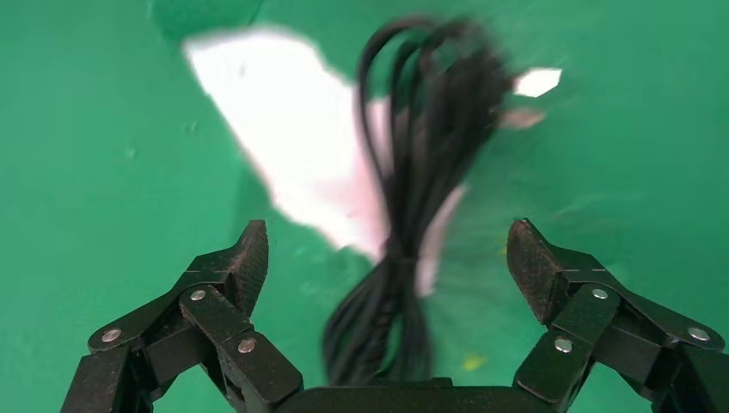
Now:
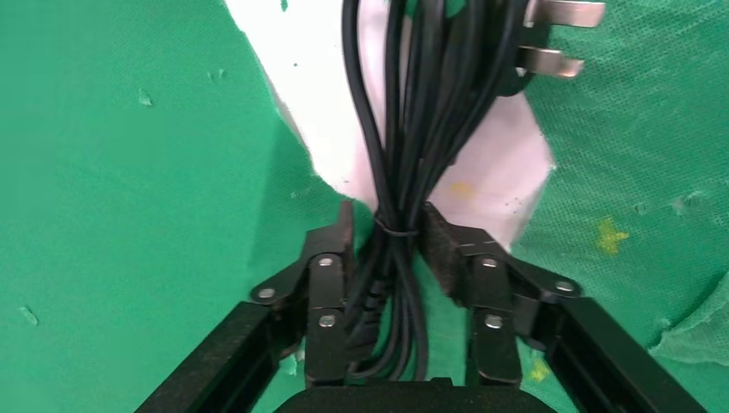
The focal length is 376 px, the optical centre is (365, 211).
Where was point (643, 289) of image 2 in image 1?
hidden
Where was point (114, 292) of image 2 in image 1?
[109, 305]
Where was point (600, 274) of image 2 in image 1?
hidden
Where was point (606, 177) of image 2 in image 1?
[520, 187]
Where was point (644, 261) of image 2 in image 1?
hidden
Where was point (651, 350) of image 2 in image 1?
hidden
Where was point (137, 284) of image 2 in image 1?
[130, 296]
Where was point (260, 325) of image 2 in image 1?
on the gripper
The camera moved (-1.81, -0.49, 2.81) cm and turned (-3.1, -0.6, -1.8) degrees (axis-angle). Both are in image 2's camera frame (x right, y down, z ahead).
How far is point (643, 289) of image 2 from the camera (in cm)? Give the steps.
Match in image 1: hidden, so can't triangulate
Estimated depth ≈ 15.0 cm
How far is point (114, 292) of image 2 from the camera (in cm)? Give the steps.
Match in image 1: (109, 305)
Lens distortion: small
Without the rotation = (109, 305) rotated by (3.1, 0.6, 1.8) degrees = (115, 275)
Disparity in y = 275 - 292 = -17 px
Pixels from centre = 275 - 211 = 64 px
Depth = (focal length × move down - pixels from centre × move ahead) / disparity = (376 × (-0.49) - 64 × 2.81) / (-17) = (-184.24 - 179.84) / (-17) = -364.08 / (-17) = 21.4 cm
